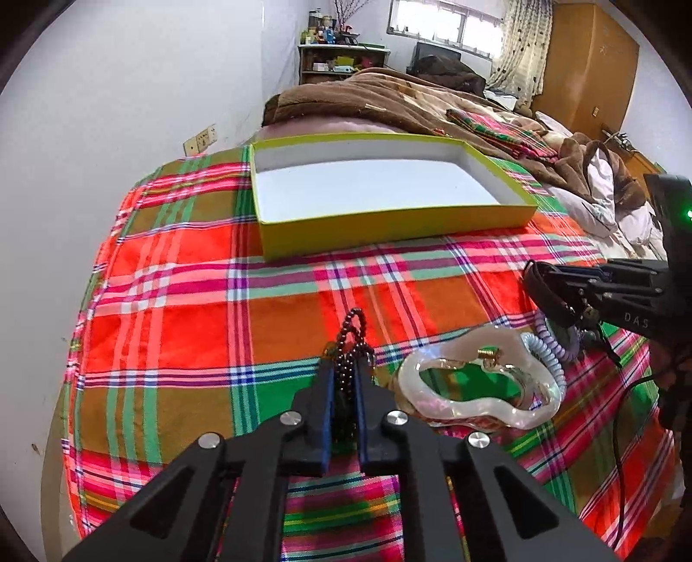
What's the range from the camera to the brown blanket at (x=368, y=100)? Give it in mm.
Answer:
I'd say 438 millimeters.
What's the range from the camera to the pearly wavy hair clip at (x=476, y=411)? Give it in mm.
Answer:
I'd say 97 millimeters.
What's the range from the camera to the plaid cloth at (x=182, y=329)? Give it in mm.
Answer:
I'd say 137 millimeters.
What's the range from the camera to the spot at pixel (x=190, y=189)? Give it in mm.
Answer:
I'd say 229 millimeters.
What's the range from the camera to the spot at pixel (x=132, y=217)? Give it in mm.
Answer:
I'd say 199 millimeters.
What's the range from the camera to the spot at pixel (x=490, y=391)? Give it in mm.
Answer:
I'd say 132 millimeters.
